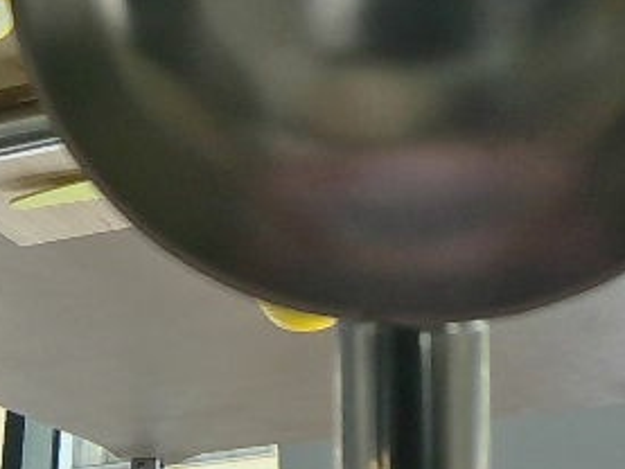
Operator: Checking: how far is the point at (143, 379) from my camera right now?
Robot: 96.3 centimetres
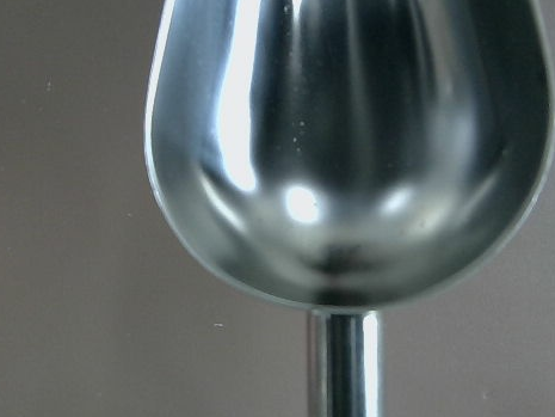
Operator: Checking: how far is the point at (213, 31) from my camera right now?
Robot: 13.7 centimetres
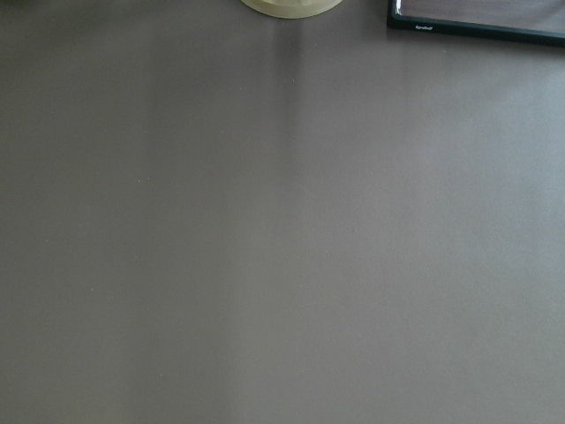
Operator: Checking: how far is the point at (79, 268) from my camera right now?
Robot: 36.9 centimetres
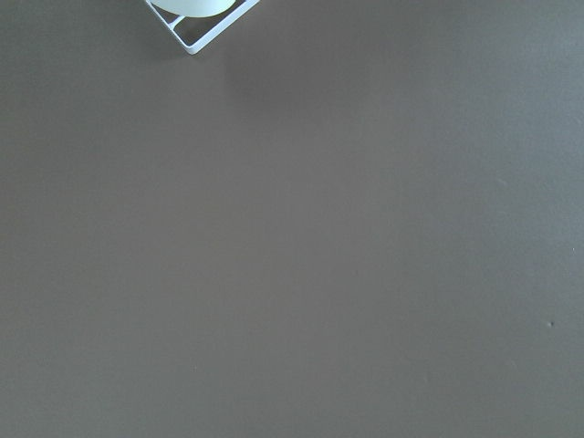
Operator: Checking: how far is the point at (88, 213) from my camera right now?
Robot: 36.4 centimetres
